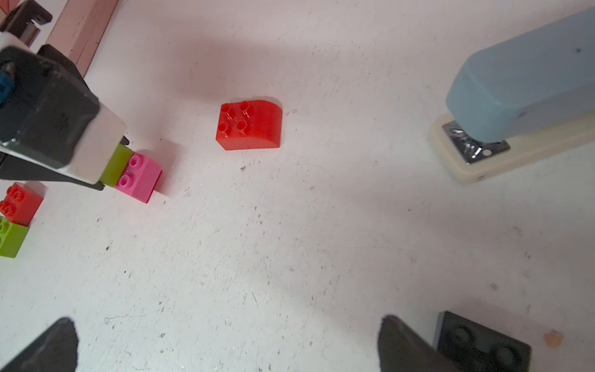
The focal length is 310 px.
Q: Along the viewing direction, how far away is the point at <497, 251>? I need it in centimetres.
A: 19.9 cm.
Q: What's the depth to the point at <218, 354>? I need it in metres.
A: It's 0.211 m away.
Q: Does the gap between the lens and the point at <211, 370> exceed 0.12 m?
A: Yes
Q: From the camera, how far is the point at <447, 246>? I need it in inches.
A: Maybe 8.1 in.
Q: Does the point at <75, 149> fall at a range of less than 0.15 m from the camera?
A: Yes
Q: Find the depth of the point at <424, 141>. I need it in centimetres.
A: It's about 22.6 cm away.
